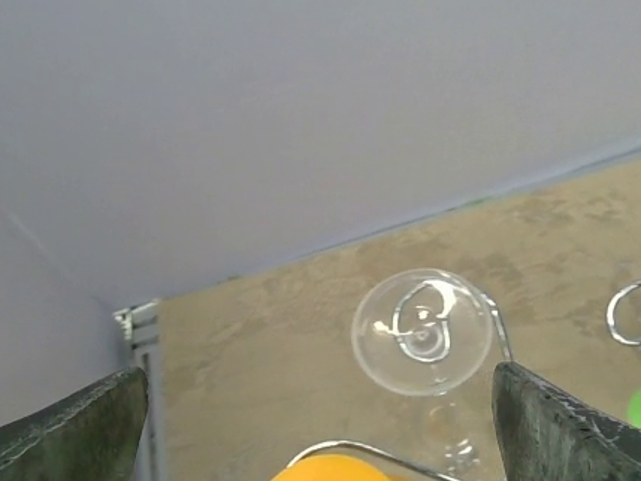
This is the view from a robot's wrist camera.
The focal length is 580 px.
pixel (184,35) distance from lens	51.8 cm
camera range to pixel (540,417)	10.9 cm
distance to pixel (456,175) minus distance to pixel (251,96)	14.6 cm
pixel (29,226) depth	63.5 cm
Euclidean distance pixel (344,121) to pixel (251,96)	10.4 cm
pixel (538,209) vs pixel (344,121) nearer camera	pixel (344,121)
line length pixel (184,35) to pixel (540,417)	48.7 cm
